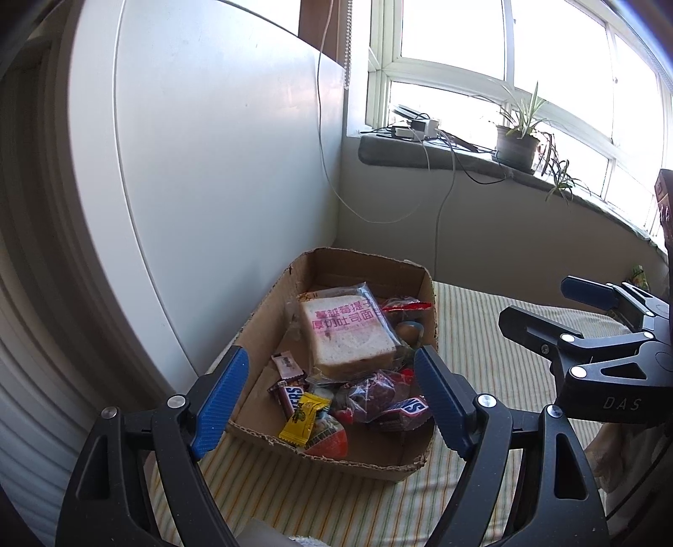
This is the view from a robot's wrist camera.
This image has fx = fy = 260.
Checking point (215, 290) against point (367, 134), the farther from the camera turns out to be point (367, 134).
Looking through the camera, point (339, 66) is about 47.1 centimeters away.
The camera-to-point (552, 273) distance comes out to 61.4 centimeters.
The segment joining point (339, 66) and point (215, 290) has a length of 58.3 centimeters.
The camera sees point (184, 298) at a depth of 22.4 centimeters.
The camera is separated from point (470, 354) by 28.2 centimeters.
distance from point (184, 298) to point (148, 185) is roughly 11.6 centimeters
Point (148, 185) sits 15.2 centimeters from the camera.
